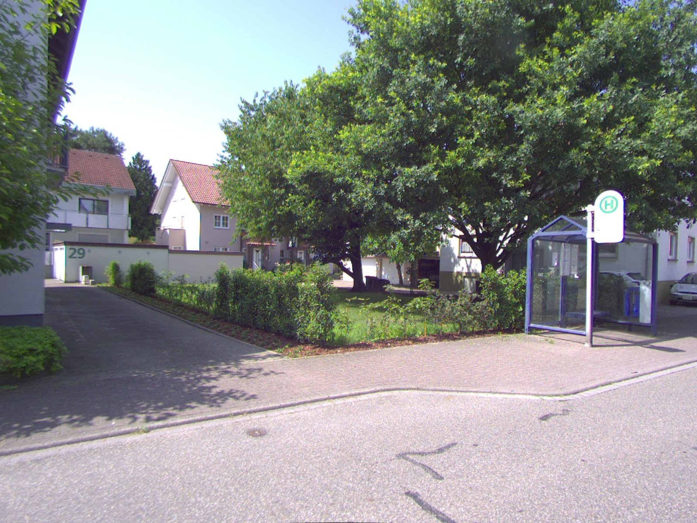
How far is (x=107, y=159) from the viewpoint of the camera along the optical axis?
3697 centimetres

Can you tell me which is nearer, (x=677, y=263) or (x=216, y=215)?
(x=677, y=263)

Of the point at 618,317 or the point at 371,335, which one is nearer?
the point at 371,335

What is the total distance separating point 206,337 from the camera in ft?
26.3

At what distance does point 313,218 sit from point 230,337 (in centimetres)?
1049

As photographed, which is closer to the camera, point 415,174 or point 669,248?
point 415,174

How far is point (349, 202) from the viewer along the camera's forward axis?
14.9 m

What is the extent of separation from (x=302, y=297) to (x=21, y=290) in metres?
4.73

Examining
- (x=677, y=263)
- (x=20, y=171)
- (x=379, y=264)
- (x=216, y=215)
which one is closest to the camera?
(x=20, y=171)

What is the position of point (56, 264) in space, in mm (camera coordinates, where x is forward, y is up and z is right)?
(27477, -202, -18919)

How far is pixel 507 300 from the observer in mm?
10344

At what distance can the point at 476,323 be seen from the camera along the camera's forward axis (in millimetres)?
9792

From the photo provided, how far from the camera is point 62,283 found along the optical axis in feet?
68.6

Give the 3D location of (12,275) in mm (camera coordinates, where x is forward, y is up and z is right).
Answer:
(7076, -218, -5620)

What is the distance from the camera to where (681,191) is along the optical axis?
36.8ft

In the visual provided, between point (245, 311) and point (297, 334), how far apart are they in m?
2.40

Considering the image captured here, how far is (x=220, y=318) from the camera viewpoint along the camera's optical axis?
10464mm

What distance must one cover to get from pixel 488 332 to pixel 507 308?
4.26 ft

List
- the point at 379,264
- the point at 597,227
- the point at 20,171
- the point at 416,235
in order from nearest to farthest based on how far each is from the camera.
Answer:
the point at 20,171 < the point at 597,227 < the point at 416,235 < the point at 379,264

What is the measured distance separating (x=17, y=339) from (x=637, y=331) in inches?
476

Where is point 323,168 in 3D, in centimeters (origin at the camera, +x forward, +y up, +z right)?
(1471, 308, -88)

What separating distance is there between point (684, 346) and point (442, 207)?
5.89 metres

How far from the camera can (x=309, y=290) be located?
25.0 ft
